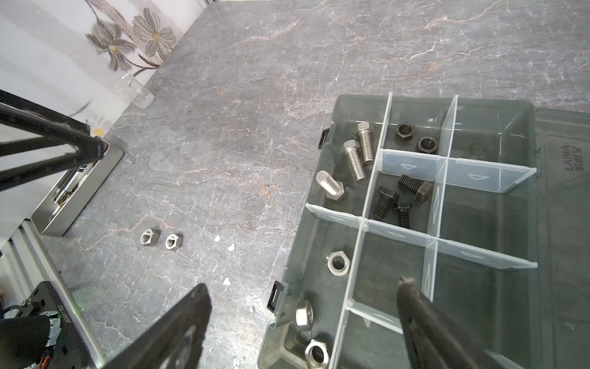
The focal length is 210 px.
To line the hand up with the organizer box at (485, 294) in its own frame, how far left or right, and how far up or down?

right: 172mm, down: 88mm

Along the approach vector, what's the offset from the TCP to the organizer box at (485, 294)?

67mm

